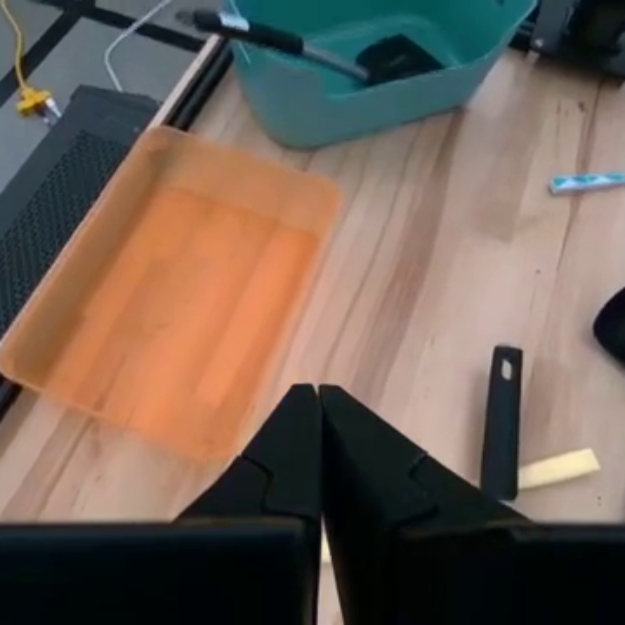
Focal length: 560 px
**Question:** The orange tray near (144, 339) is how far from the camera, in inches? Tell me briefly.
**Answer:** Around 19.0 inches.

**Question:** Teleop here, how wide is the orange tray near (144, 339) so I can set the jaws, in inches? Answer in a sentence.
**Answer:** I'd put it at 7.7 inches.

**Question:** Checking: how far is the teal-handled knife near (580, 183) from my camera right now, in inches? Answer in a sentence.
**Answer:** The depth is 21.7 inches.

